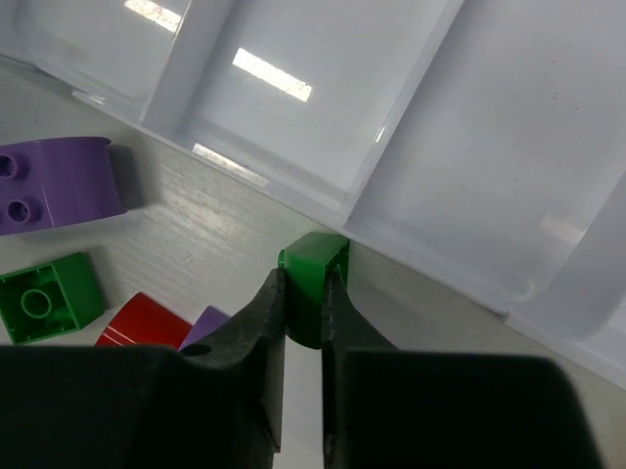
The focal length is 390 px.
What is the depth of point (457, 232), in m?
0.172
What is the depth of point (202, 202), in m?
0.175
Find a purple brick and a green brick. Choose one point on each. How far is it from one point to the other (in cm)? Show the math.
Purple brick: at (57, 183), depth ≈ 13.8 cm
Green brick: at (51, 298), depth ≈ 16.3 cm
Difference across the image ≈ 5.0 cm
Depth difference = 16.3 - 13.8 = 2.5 cm
Total distance = sqrt(difference across the image^2 + depth difference^2) = sqrt(5.0^2 + 2.5^2) = 5.6 cm
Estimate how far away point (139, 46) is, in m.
0.159
